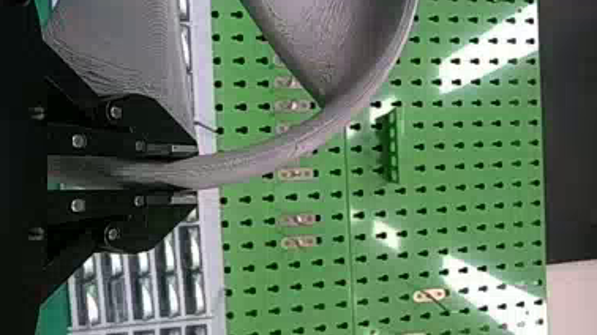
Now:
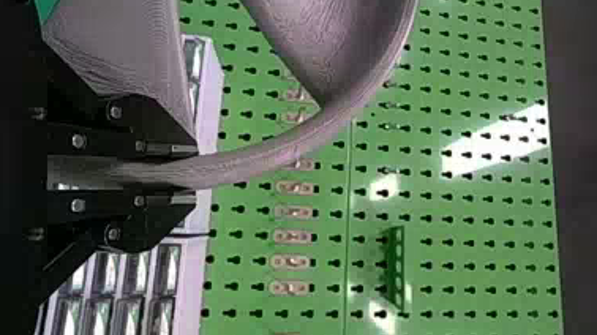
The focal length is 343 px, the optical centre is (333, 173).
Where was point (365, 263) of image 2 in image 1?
[363, 147]
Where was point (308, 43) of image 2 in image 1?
moved
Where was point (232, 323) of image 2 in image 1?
[249, 207]
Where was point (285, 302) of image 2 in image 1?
[293, 187]
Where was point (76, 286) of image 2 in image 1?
hidden
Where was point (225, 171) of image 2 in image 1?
moved
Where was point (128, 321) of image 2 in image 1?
hidden
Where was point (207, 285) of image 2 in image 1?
hidden
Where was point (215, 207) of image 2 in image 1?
[219, 107]
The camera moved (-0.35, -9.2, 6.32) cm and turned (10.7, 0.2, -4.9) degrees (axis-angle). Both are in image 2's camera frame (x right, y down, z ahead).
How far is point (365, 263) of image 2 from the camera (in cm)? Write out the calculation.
Match in image 1: (363, 147)
Lens distortion: small
Without the rotation = (363, 147) rotated by (-10.7, -0.2, 4.9) degrees = (361, 214)
Parallax in y = 214 - 263 = -49 px
Pixels from centre = 214 - 173 = 41 px
Depth = (focal length × move down - pixels from centre × move ahead) / parallax = (343 × (-9.2) - 41 × 6.32) / (-49) = (-3155.6 - 259.12) / (-49) = -3414.72 / (-49) = 69.7 cm
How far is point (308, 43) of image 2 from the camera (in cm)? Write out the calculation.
Match in image 1: it moved, so can't triangulate
Depth ≈ 18.2 cm
